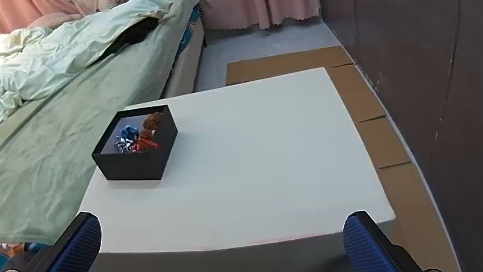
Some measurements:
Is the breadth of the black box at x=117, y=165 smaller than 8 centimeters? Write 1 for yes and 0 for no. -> 0
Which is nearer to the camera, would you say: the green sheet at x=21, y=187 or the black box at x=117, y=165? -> Going with the black box.
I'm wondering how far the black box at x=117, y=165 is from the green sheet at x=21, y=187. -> It comes to 289 millimeters.
